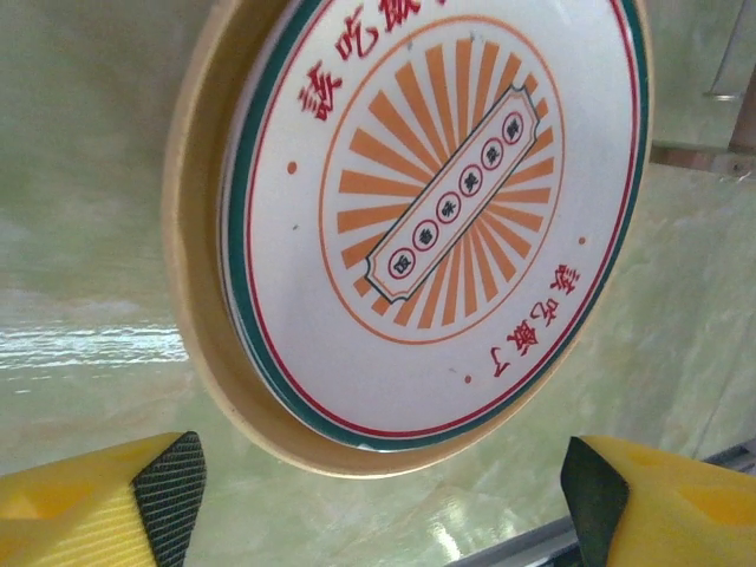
(1) Am I to the right of the sunburst plate at (437,213), meaning I should slide left?
Solution: No
(2) Distance the end effector must still advance to draw even with the sunburst plate at (437,213) (m)?
Solution: 0.083 m
